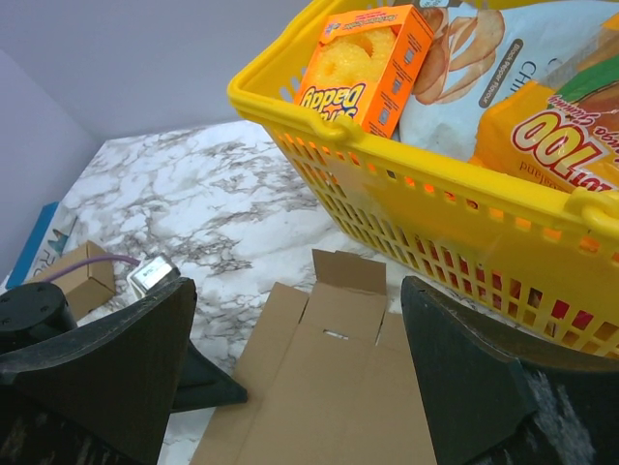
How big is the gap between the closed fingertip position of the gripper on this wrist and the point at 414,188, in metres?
0.152

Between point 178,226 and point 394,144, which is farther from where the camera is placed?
point 178,226

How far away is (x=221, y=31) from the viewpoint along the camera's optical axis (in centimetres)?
61.1

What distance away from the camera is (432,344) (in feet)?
0.366

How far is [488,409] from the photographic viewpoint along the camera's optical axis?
76mm

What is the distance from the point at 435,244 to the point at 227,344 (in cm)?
28.5

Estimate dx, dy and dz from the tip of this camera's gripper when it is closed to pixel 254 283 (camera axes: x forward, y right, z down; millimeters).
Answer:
(361, -71, 46)

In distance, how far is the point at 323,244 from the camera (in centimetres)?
50.9

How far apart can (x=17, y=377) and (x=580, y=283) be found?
27.2 centimetres

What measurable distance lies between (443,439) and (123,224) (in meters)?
0.709

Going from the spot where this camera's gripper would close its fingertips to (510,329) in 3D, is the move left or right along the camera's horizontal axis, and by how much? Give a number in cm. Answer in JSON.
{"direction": "right", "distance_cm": 5.4}

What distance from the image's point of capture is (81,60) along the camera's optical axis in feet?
2.401

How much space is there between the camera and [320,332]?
43.7cm

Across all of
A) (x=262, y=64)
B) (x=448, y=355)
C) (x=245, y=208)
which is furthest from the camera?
(x=245, y=208)

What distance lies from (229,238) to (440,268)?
32.3 cm

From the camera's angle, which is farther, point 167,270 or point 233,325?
point 233,325

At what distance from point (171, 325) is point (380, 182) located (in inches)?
8.36

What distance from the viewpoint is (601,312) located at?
0.244m

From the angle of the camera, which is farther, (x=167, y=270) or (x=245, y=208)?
(x=245, y=208)

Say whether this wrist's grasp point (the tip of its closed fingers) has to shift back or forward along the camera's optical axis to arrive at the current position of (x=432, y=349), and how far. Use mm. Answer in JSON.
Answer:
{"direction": "back", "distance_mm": 37}

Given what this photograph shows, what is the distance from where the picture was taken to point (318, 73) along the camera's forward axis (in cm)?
36.2

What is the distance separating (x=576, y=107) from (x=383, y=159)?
0.373 ft

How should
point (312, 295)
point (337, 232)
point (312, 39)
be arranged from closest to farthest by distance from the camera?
point (312, 39) → point (312, 295) → point (337, 232)

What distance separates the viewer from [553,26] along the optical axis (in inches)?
11.47

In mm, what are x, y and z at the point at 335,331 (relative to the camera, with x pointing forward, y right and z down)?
(431, 26, 110)

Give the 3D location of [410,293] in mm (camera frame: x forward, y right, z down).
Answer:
(137, 35, 21)

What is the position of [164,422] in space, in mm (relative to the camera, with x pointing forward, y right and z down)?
(119, -47, 60)
